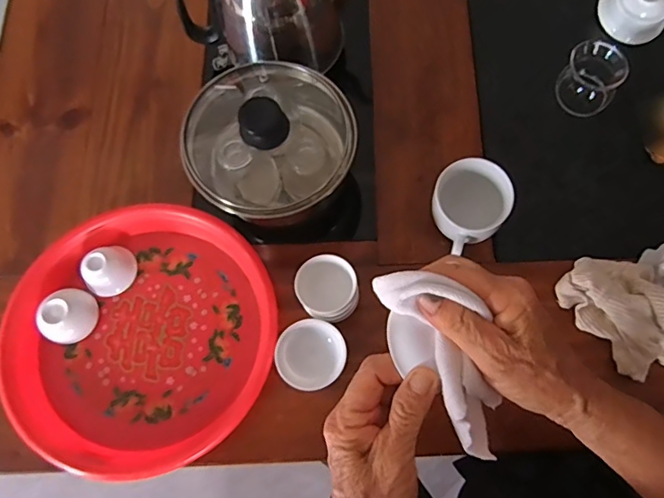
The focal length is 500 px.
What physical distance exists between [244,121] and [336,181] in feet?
0.34

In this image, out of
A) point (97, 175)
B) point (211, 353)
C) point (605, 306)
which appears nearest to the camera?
point (605, 306)

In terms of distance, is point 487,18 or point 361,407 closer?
point 361,407

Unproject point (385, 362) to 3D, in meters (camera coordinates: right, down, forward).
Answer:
(0.034, 0.069, 0.301)

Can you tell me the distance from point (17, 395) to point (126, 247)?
0.547ft

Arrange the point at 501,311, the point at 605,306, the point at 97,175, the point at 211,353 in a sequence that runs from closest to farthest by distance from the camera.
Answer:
1. the point at 501,311
2. the point at 605,306
3. the point at 211,353
4. the point at 97,175

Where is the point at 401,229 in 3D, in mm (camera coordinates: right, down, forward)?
(76, -21, 531)

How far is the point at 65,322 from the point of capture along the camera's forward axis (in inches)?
20.23

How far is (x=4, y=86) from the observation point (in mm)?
634

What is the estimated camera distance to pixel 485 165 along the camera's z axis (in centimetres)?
47.4

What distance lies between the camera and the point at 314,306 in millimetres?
453

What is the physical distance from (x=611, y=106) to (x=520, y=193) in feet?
0.50

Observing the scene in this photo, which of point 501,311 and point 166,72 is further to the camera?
point 166,72

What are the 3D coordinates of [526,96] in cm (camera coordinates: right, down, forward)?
(23.0, -18.0, 56.9)

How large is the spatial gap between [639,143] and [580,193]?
9.1cm

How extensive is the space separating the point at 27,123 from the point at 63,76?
0.07m

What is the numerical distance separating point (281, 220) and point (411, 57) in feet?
0.86

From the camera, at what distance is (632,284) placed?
1.521 ft

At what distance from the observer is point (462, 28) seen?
1.982ft

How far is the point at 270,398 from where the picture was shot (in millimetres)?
492

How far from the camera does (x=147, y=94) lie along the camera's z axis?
2.011 ft

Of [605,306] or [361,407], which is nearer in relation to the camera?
[361,407]

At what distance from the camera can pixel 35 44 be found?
64.1cm
